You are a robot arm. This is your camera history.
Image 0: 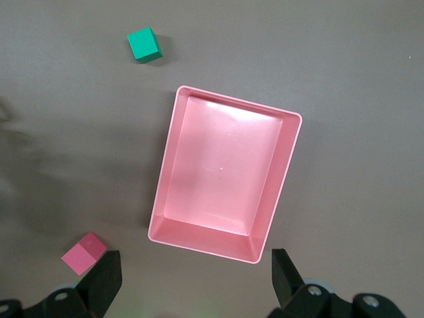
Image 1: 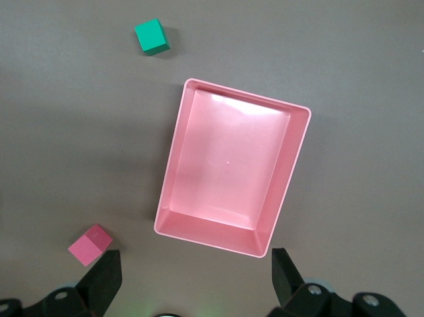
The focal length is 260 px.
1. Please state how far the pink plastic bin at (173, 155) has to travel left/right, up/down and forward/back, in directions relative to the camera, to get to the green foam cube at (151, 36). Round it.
2 inches to the left, 9 inches up, 1 inch back
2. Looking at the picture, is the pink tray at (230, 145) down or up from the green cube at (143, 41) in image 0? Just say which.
down
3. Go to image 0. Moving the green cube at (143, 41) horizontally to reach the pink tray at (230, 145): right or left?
right
